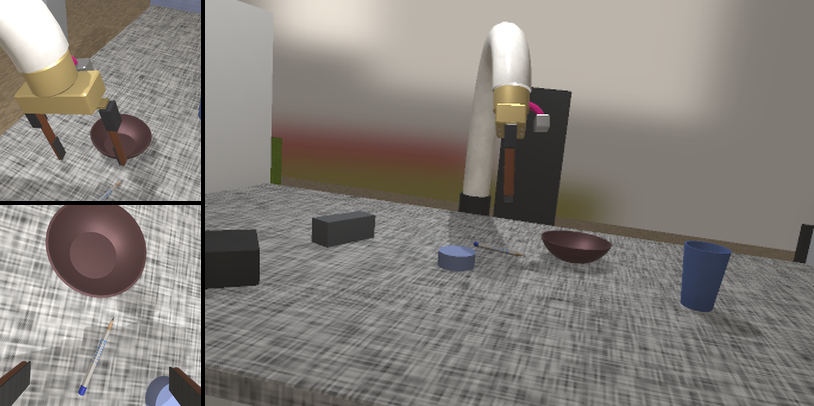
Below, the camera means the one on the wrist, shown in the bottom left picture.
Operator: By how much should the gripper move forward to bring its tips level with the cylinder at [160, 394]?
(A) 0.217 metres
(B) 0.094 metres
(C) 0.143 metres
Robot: (B) 0.094 metres
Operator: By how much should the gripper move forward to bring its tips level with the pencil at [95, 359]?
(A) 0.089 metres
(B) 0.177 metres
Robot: (A) 0.089 metres
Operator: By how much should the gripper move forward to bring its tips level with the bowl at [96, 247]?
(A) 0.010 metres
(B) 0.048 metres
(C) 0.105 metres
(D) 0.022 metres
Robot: (C) 0.105 metres
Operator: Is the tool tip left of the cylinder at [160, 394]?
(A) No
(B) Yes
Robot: (B) Yes
